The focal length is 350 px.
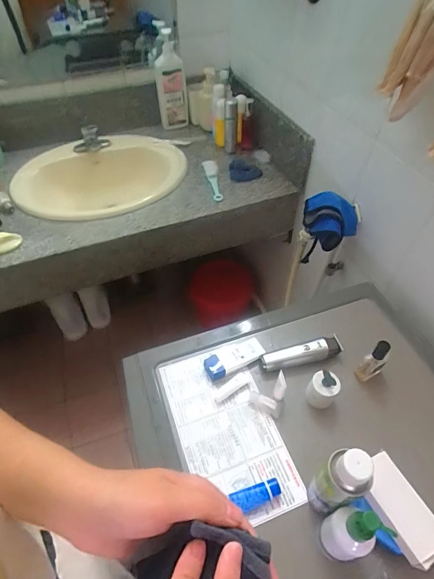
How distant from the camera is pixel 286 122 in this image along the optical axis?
3.408 feet

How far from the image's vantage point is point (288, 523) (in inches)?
19.06

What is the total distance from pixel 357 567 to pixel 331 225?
2.057 feet

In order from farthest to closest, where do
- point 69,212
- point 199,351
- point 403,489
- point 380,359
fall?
point 69,212
point 199,351
point 380,359
point 403,489

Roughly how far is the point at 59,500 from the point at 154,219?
0.807 m

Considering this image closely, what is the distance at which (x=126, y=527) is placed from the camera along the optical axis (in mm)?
224

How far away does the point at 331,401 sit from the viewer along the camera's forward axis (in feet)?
1.930

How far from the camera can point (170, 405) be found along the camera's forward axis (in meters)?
0.590

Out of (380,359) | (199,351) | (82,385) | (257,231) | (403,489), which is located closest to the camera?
(403,489)

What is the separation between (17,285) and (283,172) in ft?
2.683

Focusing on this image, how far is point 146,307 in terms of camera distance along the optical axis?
5.686 feet

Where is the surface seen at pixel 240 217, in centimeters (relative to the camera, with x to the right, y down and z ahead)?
(7.0, -21.3, 105.4)

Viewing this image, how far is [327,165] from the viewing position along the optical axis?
3.080 ft

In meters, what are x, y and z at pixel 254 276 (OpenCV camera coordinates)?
(0.163, -0.057, 1.535)

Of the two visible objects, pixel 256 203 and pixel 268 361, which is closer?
pixel 268 361

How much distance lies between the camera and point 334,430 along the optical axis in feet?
1.888

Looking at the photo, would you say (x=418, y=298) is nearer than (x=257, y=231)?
Yes

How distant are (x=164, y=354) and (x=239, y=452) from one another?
214 mm

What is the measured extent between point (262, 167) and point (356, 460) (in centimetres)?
92.5

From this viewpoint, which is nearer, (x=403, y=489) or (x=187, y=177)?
(x=403, y=489)

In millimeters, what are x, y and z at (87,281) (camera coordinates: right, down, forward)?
(-371, -24, 1010)

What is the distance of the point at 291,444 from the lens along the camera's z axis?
0.566 m

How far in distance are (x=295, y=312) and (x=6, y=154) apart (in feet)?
3.483
